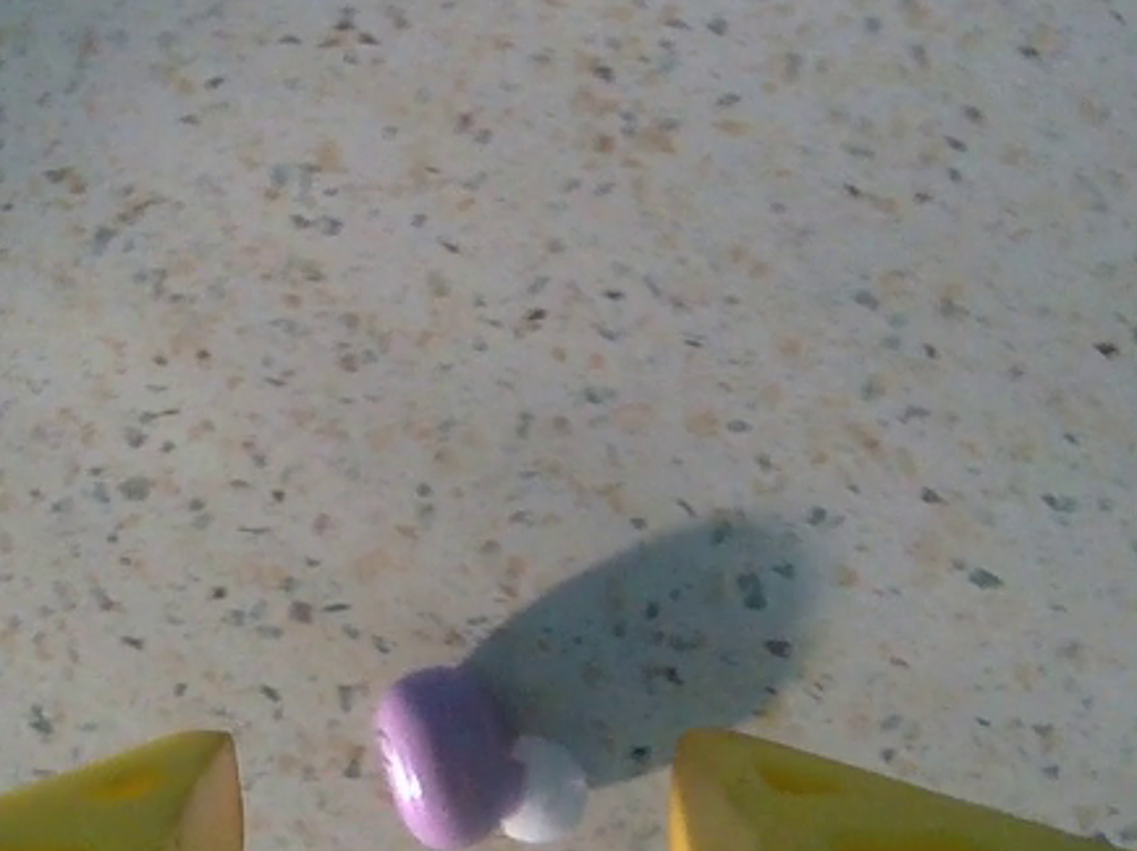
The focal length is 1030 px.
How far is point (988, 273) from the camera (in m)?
0.129
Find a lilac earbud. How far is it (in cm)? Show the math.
Position in the image: (467, 778)
Edges: (384, 764), (564, 748)
Size in the image = √((564 - 384)² + (764 - 748)²) = 181 px
True size ≈ 2.3 cm
Distance from the camera = focal length × true size / size in the image = 1030 × 2.3 / 181 = 13.1 cm
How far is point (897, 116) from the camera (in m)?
0.131
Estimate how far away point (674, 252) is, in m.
0.134
